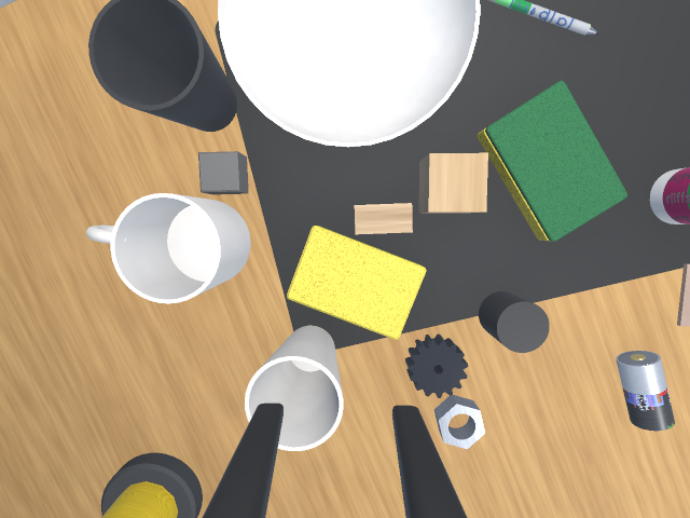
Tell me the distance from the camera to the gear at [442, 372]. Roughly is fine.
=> 358 mm
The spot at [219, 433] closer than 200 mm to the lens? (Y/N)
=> N
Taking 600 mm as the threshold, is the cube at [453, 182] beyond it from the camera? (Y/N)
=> N
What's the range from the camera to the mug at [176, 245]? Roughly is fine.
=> 367 mm
